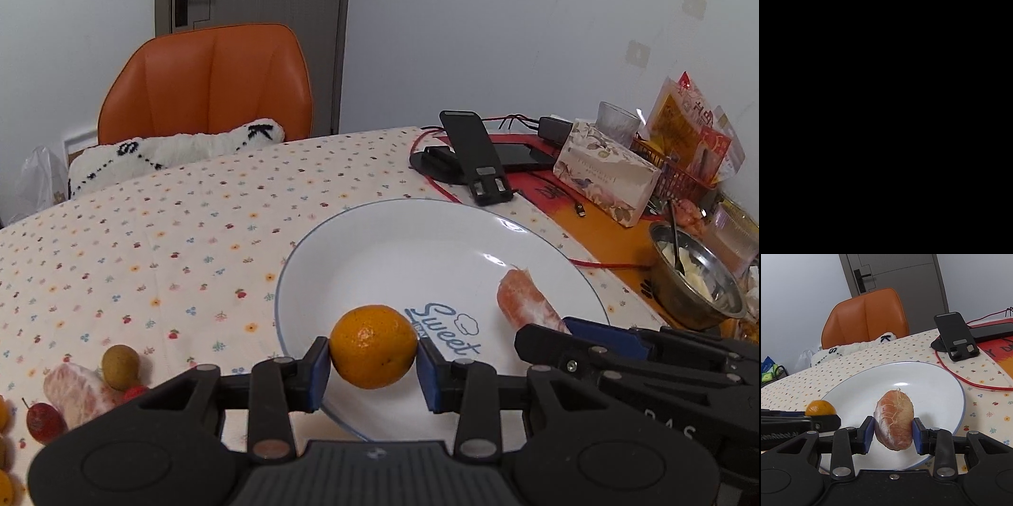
(1) Judging by depth only, is pixel (775, 323) nearer to the viewer than the peeled grapefruit segment seen at (894, 423)? Write 1 for yes and 0 for no.
Solution: 0
(2) So how far away from us is pixel (877, 324) in this picture? Answer in a sentence.
Solution: The z-distance from the camera to pixel (877, 324) is 789 millimeters.
(3) In this picture, how far from the camera is pixel (966, 339)? Answer in a sentence.
Solution: The distance between the lens and pixel (966, 339) is 329 millimeters.
(4) Does the gap between the lens and pixel (831, 317) exceed 650 millimeters? Write 1 for yes and 0 for no.
Solution: 1
(5) Please determine how far apart pixel (937, 461) and the peeled grapefruit segment seen at (894, 423) are. Answer in a sentence.
Solution: The actual distance between pixel (937, 461) and the peeled grapefruit segment seen at (894, 423) is close to 61 millimeters.
